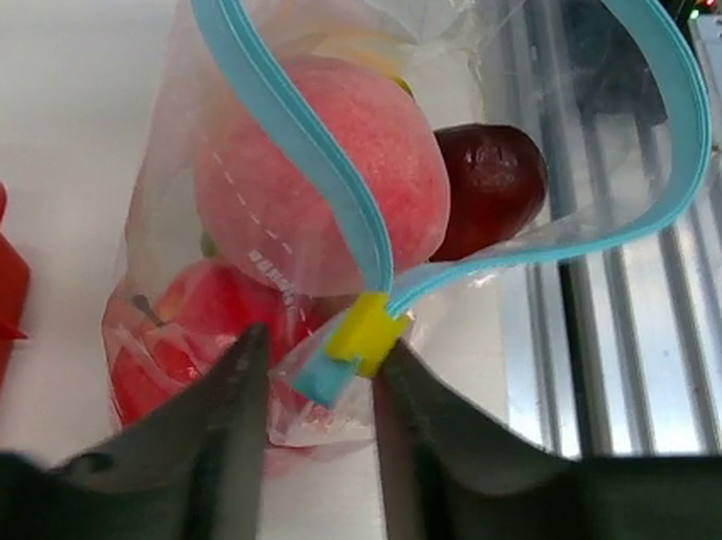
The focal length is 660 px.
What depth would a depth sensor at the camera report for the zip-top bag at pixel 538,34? 41.0 cm
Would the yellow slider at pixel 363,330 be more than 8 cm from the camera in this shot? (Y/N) Y
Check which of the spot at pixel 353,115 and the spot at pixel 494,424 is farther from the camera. the spot at pixel 353,115
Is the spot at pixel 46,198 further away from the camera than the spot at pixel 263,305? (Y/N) Y
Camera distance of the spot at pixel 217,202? 18.3 cm
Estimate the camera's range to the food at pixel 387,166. 18.0 cm
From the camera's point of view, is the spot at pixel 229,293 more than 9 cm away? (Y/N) Y
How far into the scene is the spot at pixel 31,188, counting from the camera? 36.5 cm
